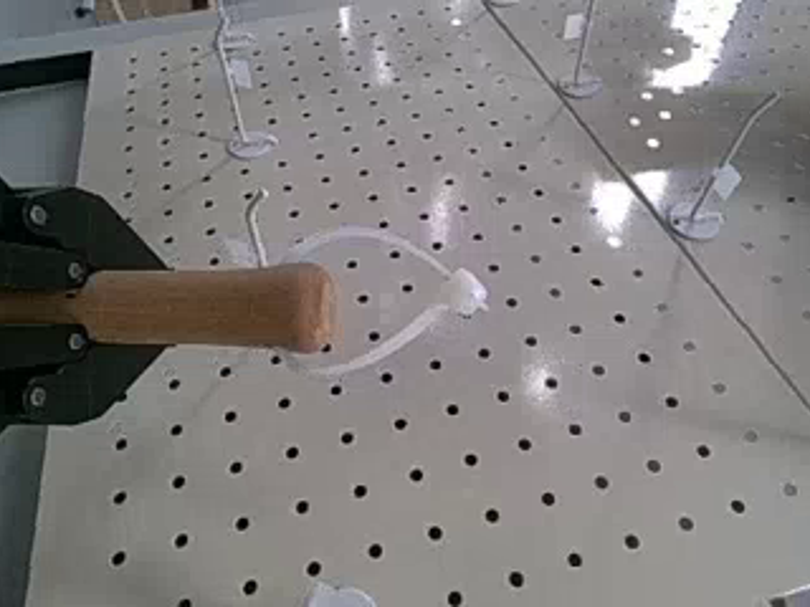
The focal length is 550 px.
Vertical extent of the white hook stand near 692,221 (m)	0.060
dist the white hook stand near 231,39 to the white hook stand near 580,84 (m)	0.336
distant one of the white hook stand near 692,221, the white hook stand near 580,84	white hook stand near 580,84
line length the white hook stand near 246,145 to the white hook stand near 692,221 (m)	0.333
